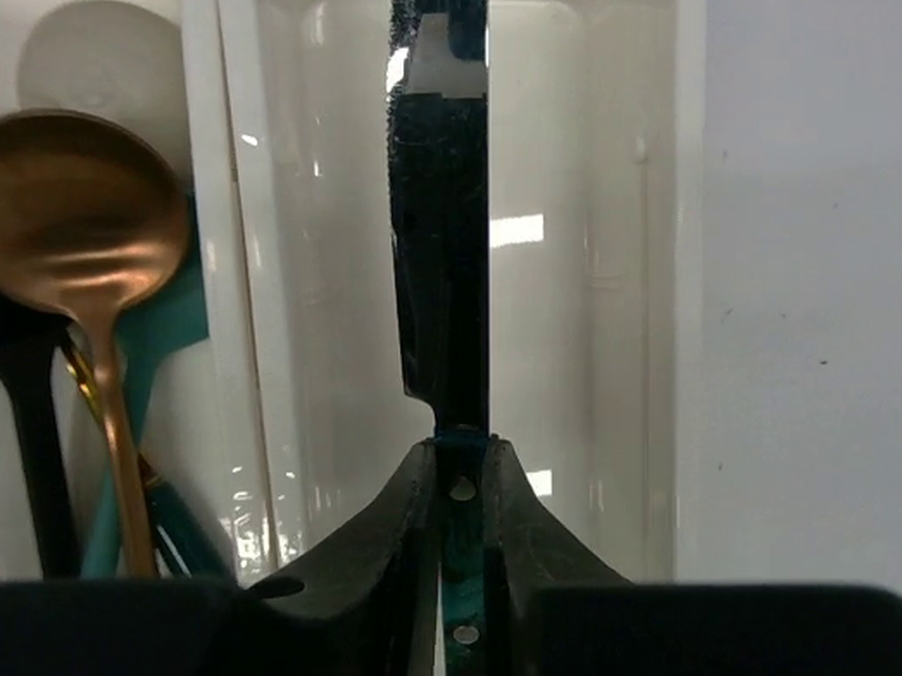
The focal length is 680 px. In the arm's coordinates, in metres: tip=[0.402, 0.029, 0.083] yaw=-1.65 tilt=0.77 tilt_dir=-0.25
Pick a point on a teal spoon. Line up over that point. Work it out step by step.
Teal spoon: pixel (166, 323)
Where the gripper would land: (442, 408)
Error right in the image ≈ -0.073 m
Error up in the image ≈ 0.029 m
Image right, in the arm's axes = (cos(yaw), sin(yaw)) = (cos(-1.65), sin(-1.65)) = (-0.079, -0.997)
Image up, in the arm's axes = (-sin(yaw), cos(yaw)) = (0.997, -0.079)
Move = error right * image right + error up * image up = -0.073 * (-0.079, -0.997) + 0.029 * (0.997, -0.079) = (0.035, 0.070) m
Goal = tip + move = (0.402, 0.029) + (0.035, 0.070) = (0.437, 0.099) m
Length of the move = sqrt(0.035^2 + 0.070^2) = 0.078 m
Lined up before the move (within 0.02 m)? 0.078 >= 0.02, so no
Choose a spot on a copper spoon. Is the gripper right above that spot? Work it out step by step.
Copper spoon: pixel (66, 214)
Where the gripper would land: (442, 408)
Error right in the image ≈ -0.086 m
Error up in the image ≈ 0.054 m
Image right, in the arm's axes = (cos(yaw), sin(yaw)) = (cos(-1.65), sin(-1.65)) = (-0.079, -0.997)
Image up, in the arm's axes = (-sin(yaw), cos(yaw)) = (0.997, -0.079)
Move = error right * image right + error up * image up = -0.086 * (-0.079, -0.997) + 0.054 * (0.997, -0.079) = (0.061, 0.081) m
Goal = tip + move = (0.402, 0.029) + (0.061, 0.081) = (0.463, 0.110) m
Length of the move = sqrt(0.061^2 + 0.081^2) = 0.101 m
Lined up (within 0.02 m)? 0.101 >= 0.02, so no
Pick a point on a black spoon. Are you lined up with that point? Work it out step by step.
Black spoon: pixel (6, 335)
Where the gripper would land: (442, 408)
Error right in the image ≈ -0.106 m
Error up in the image ≈ 0.028 m
Image right, in the arm's axes = (cos(yaw), sin(yaw)) = (cos(-1.65), sin(-1.65)) = (-0.079, -0.997)
Image up, in the arm's axes = (-sin(yaw), cos(yaw)) = (0.997, -0.079)
Move = error right * image right + error up * image up = -0.106 * (-0.079, -0.997) + 0.028 * (0.997, -0.079) = (0.036, 0.103) m
Goal = tip + move = (0.402, 0.029) + (0.036, 0.103) = (0.438, 0.132) m
Length of the move = sqrt(0.036^2 + 0.103^2) = 0.109 m
Lined up (within 0.02 m)? 0.109 >= 0.02, so no
